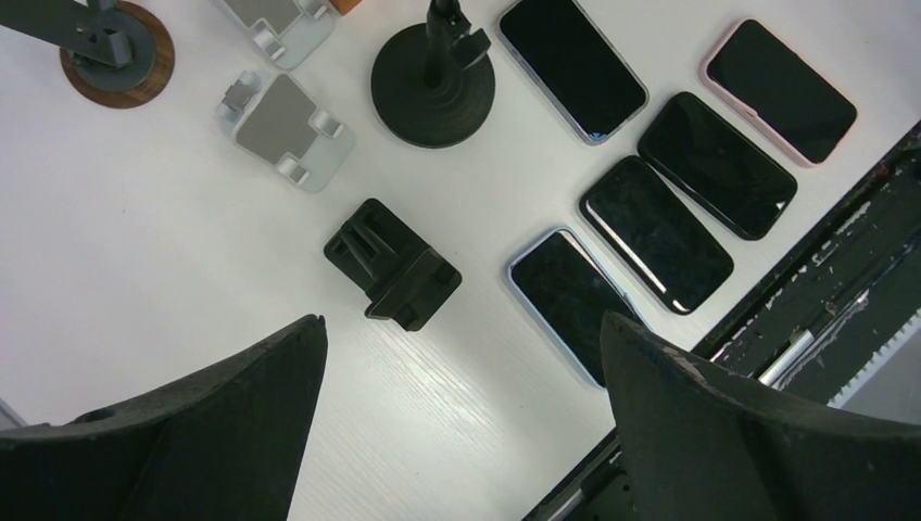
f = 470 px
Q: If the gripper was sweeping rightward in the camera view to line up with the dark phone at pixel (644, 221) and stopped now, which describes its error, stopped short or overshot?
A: Stopped short
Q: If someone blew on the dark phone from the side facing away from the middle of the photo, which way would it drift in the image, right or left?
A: Left
